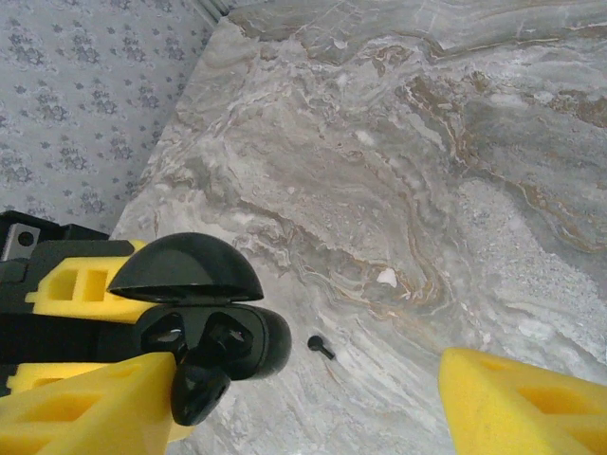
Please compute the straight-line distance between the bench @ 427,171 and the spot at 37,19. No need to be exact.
63 cm
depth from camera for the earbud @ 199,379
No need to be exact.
9 cm
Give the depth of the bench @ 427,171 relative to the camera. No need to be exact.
40 cm
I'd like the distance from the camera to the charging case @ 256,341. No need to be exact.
10 cm
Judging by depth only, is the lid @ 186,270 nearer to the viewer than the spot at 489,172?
yes
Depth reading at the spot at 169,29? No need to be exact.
73 cm
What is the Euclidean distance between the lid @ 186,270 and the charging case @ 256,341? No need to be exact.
3 cm
